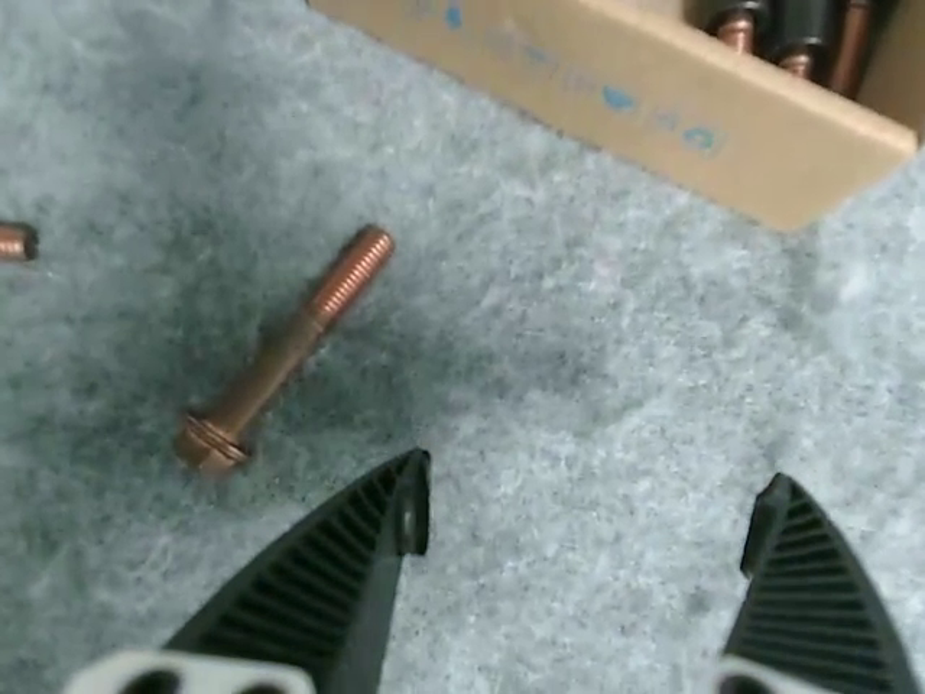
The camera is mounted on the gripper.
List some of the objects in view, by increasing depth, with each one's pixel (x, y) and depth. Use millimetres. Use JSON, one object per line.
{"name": "cardboard box", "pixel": [639, 83], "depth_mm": 152}
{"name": "copper bolt", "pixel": [213, 441], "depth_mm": 154}
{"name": "copper bolt", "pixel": [18, 240], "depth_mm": 165}
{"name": "copper bolt", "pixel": [799, 64], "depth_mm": 178}
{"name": "copper bolt", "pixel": [736, 31], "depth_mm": 179}
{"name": "copper bolt", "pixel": [844, 75], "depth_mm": 181}

